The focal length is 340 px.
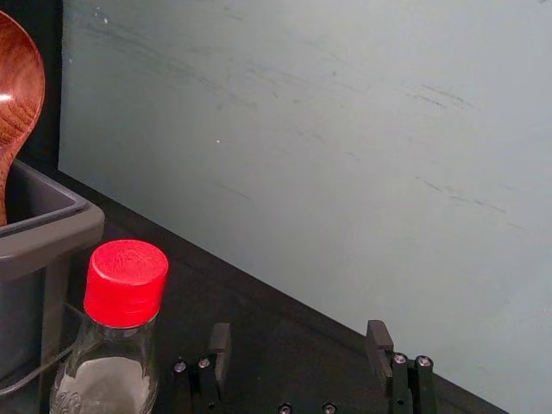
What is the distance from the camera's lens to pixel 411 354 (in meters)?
0.732

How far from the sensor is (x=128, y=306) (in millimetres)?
124

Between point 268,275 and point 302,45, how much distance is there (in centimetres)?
48.4

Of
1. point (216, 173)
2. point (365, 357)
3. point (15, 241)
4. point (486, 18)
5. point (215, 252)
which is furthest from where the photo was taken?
point (215, 252)

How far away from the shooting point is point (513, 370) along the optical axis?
666mm

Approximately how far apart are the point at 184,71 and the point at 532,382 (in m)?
0.931

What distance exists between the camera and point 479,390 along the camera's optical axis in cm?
70.9

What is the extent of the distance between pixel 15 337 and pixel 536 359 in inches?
32.31

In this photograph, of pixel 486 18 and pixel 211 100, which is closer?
pixel 486 18

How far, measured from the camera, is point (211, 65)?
0.669m

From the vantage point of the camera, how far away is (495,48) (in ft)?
1.675

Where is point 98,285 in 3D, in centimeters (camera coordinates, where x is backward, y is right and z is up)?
(-12.1, -6.3, -2.8)

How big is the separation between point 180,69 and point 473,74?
0.537 metres

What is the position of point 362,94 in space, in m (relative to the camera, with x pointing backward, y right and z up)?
(-0.594, 0.153, 0.199)

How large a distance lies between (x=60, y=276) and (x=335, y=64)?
559mm

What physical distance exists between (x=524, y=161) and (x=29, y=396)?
0.674 metres

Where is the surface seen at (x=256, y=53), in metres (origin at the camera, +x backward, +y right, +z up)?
(-0.632, -0.035, 0.289)

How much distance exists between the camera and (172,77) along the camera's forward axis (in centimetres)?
70.4

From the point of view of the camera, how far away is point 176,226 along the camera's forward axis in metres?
0.824

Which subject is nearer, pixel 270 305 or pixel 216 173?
pixel 270 305

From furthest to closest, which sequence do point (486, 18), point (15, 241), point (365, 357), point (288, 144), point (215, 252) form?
point (215, 252) > point (288, 144) > point (486, 18) > point (365, 357) > point (15, 241)

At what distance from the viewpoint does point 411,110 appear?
576mm

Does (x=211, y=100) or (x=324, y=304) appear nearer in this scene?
(x=211, y=100)
